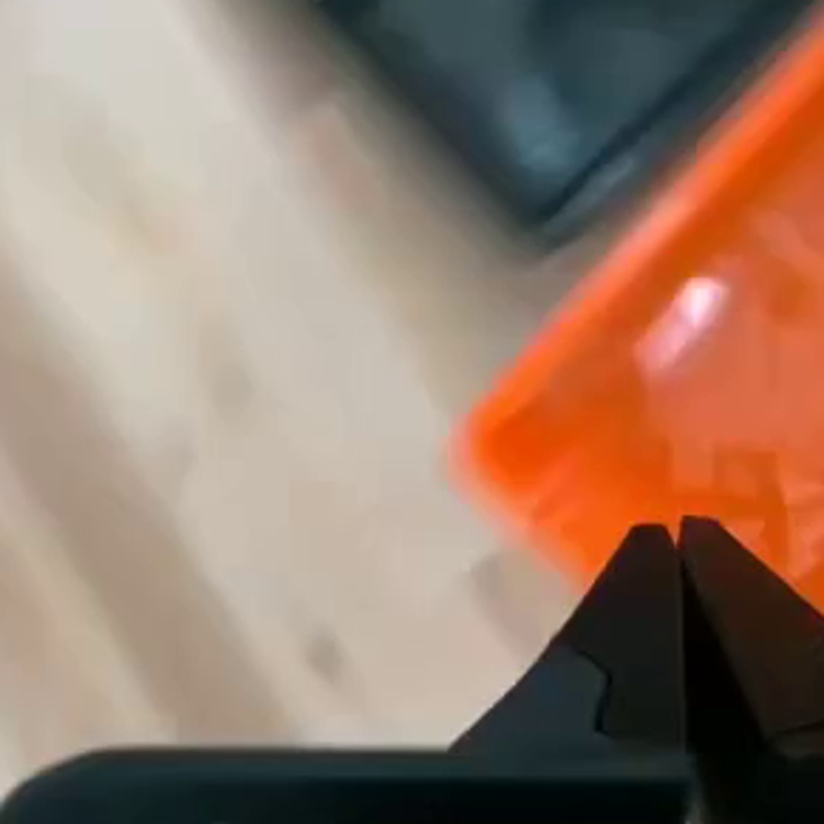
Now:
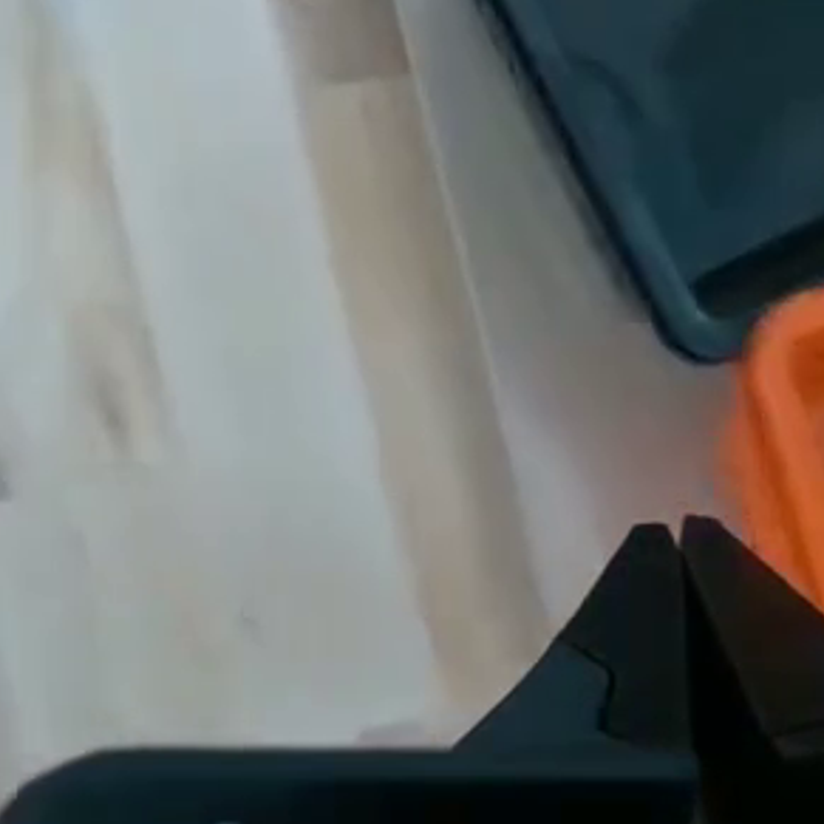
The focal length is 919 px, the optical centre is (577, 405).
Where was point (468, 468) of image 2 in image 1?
[497, 361]
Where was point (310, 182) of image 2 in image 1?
[321, 189]
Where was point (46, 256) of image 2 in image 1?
[165, 302]
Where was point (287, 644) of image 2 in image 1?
[410, 518]
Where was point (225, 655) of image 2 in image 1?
[371, 536]
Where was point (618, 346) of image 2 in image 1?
[582, 236]
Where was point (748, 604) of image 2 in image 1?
on the gripper
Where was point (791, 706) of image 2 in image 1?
on the gripper
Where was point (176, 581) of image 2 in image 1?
[324, 496]
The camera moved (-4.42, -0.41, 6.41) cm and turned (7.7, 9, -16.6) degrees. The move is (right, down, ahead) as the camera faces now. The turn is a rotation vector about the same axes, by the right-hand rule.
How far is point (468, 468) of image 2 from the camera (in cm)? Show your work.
Same point in image 1: (497, 361)
Lens distortion: small
Without the rotation = (497, 361) rotated by (-7.7, -9, 16.6) degrees = (348, 441)
Disparity in x = 348 - 468 = -120 px
Pixels from centre = 348 - 577 = -229 px
Depth = (focal length × move right - pixels from centre × move ahead) / disparity = (919 × (-4.42) - (-229) × 6.41) / (-120) = (-4061.98 - (-1467.89)) / (-120) = -2594.09 / (-120) = 21.6 cm
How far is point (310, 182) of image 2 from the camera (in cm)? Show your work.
Same point in image 1: (321, 189)
Lens distortion: small
Without the rotation = (321, 189) rotated by (-7.7, -9, 16.6) degrees = (227, 221)
Disparity in x = 227 - 310 = -83 px
Pixels from centre = 227 - 577 = -350 px
Depth = (focal length × move right - pixels from centre × move ahead) / disparity = (919 × (-4.42) - (-350) × 6.41) / (-83) = (-4061.98 - (-2243.5)) / (-83) = -1818.48 / (-83) = 21.9 cm
